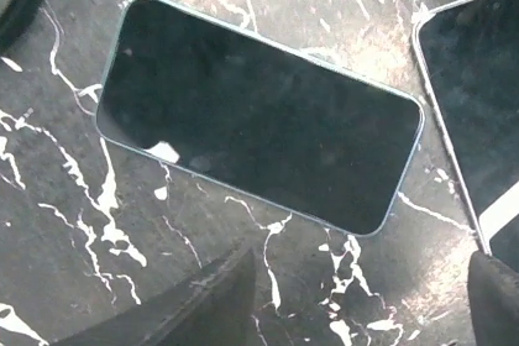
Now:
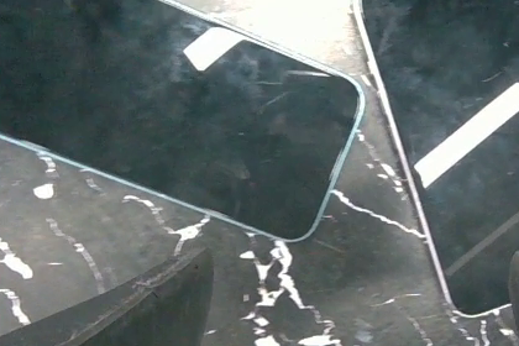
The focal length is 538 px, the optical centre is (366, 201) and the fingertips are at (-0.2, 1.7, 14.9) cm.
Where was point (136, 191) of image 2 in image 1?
[234, 193]
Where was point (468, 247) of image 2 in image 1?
[515, 240]
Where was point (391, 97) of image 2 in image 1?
[443, 111]
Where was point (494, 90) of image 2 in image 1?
out of view
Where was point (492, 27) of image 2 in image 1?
out of view
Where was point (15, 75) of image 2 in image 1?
[147, 102]
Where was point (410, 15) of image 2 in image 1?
[458, 45]
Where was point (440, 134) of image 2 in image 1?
[486, 141]
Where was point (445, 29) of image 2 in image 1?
[487, 55]
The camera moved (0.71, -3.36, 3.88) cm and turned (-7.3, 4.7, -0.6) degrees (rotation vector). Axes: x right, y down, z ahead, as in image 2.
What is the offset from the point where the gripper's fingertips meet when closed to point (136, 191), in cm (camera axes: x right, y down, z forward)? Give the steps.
Match in image 1: (234, 193)
Lens distortion: small
Corrected for the turn = (234, 193) rotated by (7.3, -4.7, 0.6) degrees = (185, 121)
Shift in y = 121 - 191 = -70 px
Pixels from centre = 121 - 201 = -80 px
Depth = (focal length · move down - pixels from centre · move ahead) / shift = (538 · (-3.36) - (-80) · 3.88) / (-70) = (-1807.68 - (-310.4)) / (-70) = -1497.28 / (-70) = 21.4 cm
Right of the camera = (x - centre x) · depth / focal length = (136 - 366) · 21.4 / 538 = -9.1 cm
Down from the camera = (y - centre y) · depth / focal length = (191 - 201) · 21.4 / 538 = -0.4 cm
From the fingertips = (right, down, depth) - fingertips = (-9.1, -0.4, 21.4) - (-0.2, 1.7, 14.9) = (-8.9, -2.1, 6.5) cm
Would the fingertips close on that exact spot? no
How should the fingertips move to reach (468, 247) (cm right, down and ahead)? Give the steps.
Match in image 1: (515, 240)
Lens distortion: small
Corrected for the turn = (515, 240) rotated by (7.3, -4.7, 0.6) degrees = (468, 173)
Shift in y = 173 - 247 = -74 px
Pixels from centre = 173 - 201 = -28 px
Depth = (focal length · move down - pixels from centre · move ahead) / shift = (538 · (-3.36) - (-28) · 3.88) / (-74) = (-1807.68 - (-108.64)) / (-74) = -1699.04 / (-74) = 23.0 cm
Right of the camera = (x - centre x) · depth / focal length = (468 - 366) · 23.0 / 538 = 4.4 cm
Down from the camera = (y - centre y) · depth / focal length = (247 - 201) · 23.0 / 538 = 2.0 cm
From the fingertips = (right, down, depth) - fingertips = (4.4, 2.0, 23.0) - (-0.2, 1.7, 14.9) = (4.6, 0.3, 8.1) cm
Would the fingertips close on that exact spot? no
